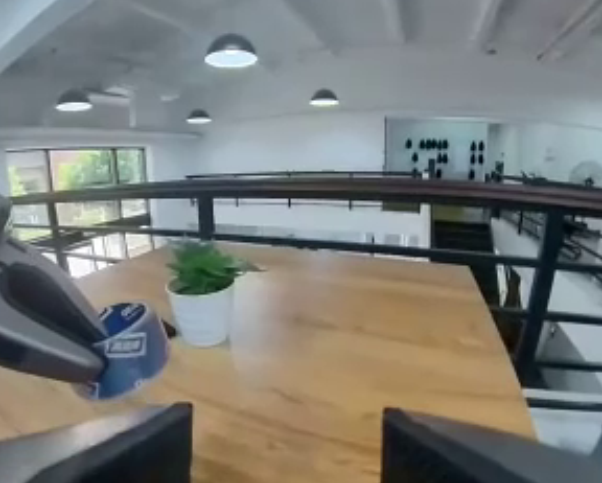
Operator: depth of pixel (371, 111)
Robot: 18.3 feet, roughly.
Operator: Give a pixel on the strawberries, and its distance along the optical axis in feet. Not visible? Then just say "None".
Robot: None
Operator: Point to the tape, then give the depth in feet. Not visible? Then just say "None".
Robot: (126, 346), 0.6 feet
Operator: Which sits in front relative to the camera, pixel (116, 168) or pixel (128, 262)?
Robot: Pixel (128, 262) is closer.
